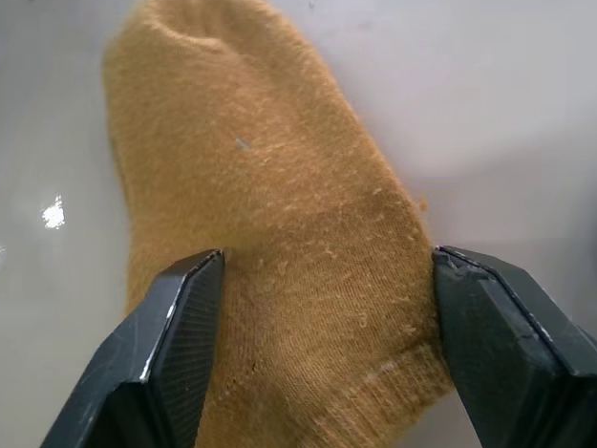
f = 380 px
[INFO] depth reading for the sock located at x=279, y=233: 3.9 in
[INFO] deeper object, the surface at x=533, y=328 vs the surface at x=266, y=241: the surface at x=266, y=241
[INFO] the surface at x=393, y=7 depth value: 5.4 in
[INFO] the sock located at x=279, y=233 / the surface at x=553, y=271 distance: 2.8 in
